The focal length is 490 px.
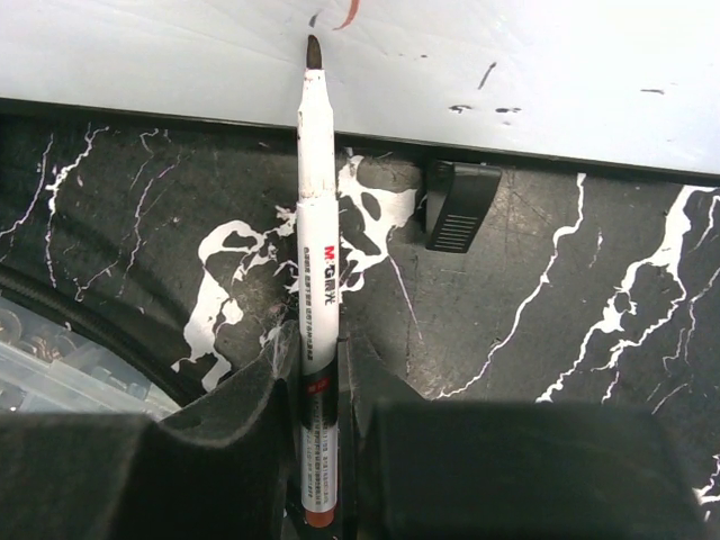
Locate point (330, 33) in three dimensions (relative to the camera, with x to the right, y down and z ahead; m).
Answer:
(-0.006, -0.050, 0.102)

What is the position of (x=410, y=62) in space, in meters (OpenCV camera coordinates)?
(0.011, -0.046, 0.108)

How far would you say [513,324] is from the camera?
0.171m

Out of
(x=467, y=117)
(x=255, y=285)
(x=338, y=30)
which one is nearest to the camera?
(x=338, y=30)

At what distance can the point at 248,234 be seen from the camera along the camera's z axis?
0.161 metres

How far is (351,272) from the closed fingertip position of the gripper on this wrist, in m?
0.026

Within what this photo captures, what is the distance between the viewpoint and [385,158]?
15.9 cm

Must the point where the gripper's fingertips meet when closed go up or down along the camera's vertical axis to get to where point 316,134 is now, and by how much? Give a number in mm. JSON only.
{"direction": "up", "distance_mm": 49}

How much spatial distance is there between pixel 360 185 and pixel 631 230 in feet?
0.307

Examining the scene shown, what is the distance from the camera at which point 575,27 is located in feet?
0.317

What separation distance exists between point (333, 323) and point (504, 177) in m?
0.080

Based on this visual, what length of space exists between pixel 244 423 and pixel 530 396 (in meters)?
0.134

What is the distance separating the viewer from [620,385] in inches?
6.98

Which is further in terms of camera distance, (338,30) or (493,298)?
(493,298)

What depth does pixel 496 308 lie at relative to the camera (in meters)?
0.170

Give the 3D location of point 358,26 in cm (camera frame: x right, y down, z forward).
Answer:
(0.0, -5.0, 10.0)

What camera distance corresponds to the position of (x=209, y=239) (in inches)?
6.34

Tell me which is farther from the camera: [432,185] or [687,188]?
[687,188]

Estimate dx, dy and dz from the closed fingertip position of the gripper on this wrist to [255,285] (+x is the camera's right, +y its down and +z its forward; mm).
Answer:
(-23, -14, 16)

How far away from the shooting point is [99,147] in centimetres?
15.4

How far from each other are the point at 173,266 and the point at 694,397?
0.192 metres

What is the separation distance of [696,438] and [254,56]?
200 millimetres

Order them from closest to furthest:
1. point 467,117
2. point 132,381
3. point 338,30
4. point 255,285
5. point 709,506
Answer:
1. point 338,30
2. point 467,117
3. point 132,381
4. point 255,285
5. point 709,506

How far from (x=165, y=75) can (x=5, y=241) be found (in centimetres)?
9.1

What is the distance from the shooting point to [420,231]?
16.4 cm

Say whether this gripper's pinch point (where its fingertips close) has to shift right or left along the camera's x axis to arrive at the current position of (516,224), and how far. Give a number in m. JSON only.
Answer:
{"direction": "right", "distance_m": 0.065}

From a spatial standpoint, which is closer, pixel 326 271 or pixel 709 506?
pixel 326 271
